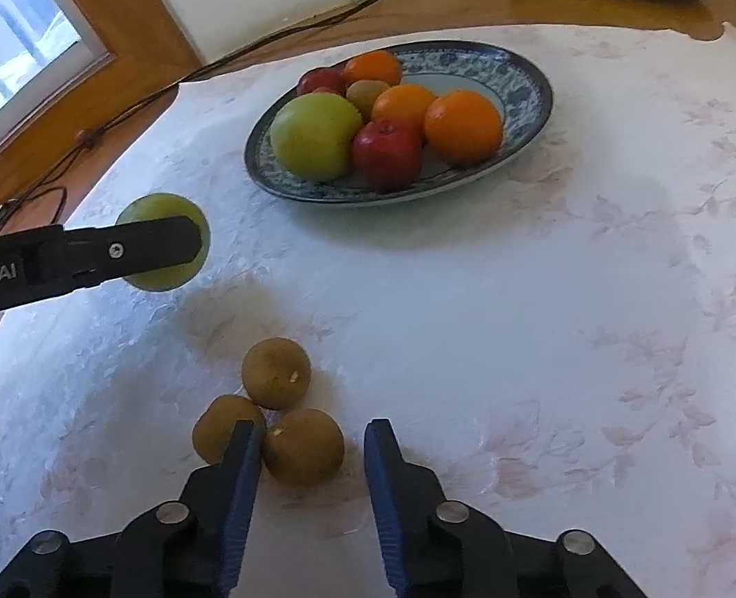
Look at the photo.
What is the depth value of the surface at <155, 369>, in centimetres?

Around 17.6 centimetres

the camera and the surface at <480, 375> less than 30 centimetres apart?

Yes

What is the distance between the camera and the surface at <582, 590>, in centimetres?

Around 5.4 centimetres

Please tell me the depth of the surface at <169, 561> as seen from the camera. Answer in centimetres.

Around 5.9 centimetres

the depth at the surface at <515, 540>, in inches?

Around 2.9 inches

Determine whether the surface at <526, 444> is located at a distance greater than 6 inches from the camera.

No

